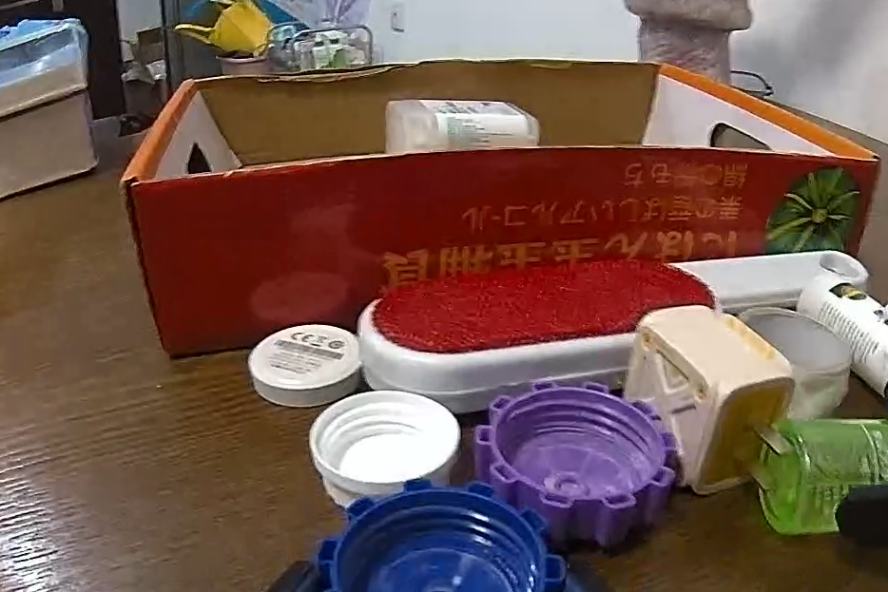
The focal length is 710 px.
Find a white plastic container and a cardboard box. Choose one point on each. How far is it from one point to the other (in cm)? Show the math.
White plastic container: pixel (375, 441), depth: about 19.5 cm
Cardboard box: pixel (268, 214), depth: about 23.5 cm
Offset in the image plane: about 8.6 cm
Depth offset = 23.5 - 19.5 = 4.0 cm
Distance = sqrt(offset in the image plane^2 + depth offset^2) = sqrt(8.6^2 + 4.0^2) = 9.5 cm
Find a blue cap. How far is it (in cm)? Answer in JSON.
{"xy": [443, 582], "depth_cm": 15.5}
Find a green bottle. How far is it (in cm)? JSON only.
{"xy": [807, 471], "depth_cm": 16.6}
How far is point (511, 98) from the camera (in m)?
0.446
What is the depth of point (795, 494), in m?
0.169
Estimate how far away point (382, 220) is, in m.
0.246
